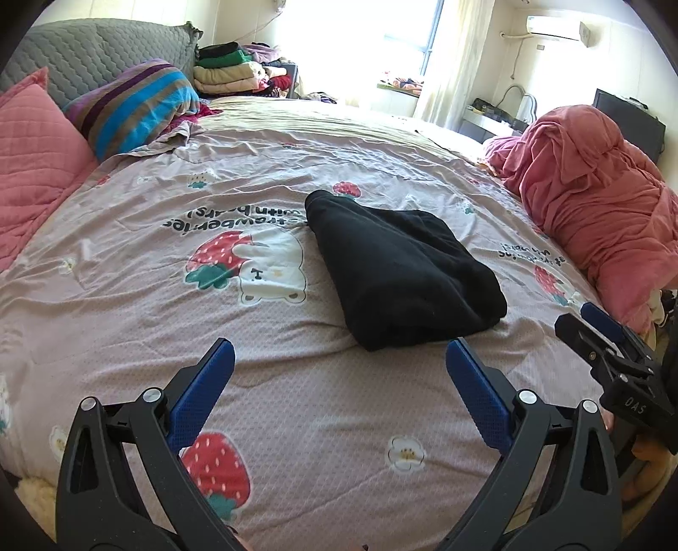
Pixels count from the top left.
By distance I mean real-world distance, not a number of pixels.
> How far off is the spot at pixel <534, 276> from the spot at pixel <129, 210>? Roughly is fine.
approx 0.76 m
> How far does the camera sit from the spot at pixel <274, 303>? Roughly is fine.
0.27 m or so.
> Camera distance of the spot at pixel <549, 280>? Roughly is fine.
0.41 m.
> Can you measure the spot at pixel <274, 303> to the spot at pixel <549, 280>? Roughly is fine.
Estimated: 0.53 m.
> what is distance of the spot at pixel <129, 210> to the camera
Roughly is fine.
Depth: 0.33 m.
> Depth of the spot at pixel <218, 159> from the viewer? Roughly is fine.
The spot at pixel <218, 159> sits about 0.52 m away.
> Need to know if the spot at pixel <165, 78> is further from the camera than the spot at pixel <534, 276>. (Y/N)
Y
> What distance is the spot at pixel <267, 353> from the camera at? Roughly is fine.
That's 0.21 m.
